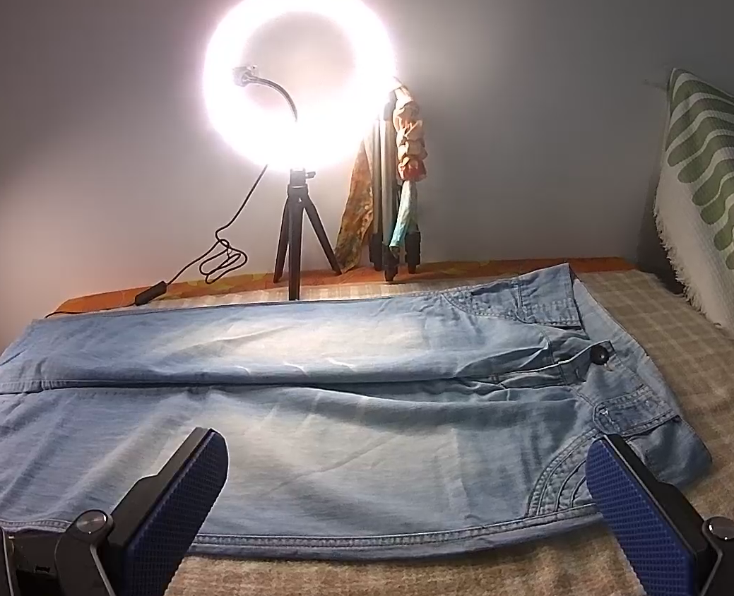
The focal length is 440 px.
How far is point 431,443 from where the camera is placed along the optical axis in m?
0.387

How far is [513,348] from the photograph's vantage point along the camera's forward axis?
49.5 cm

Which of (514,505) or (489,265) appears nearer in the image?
(514,505)

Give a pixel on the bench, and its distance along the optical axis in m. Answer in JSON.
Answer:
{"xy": [400, 585], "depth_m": 0.265}

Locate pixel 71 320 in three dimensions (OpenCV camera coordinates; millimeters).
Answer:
(-528, 40, 649)

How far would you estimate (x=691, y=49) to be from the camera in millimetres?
591

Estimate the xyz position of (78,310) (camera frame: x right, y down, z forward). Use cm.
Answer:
(-55.8, 2.3, 70.8)

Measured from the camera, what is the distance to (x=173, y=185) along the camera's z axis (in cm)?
69.1

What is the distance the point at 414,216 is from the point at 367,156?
0.406 feet

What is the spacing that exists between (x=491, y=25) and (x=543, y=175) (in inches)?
11.43

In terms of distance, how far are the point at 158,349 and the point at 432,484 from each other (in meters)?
0.409

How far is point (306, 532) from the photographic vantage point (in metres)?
0.307

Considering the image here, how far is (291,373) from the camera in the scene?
0.474 m

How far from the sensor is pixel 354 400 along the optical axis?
43.8cm

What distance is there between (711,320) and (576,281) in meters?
0.258

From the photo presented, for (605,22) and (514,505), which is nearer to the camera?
(514,505)

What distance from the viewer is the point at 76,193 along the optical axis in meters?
0.673

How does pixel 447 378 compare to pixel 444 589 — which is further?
pixel 447 378
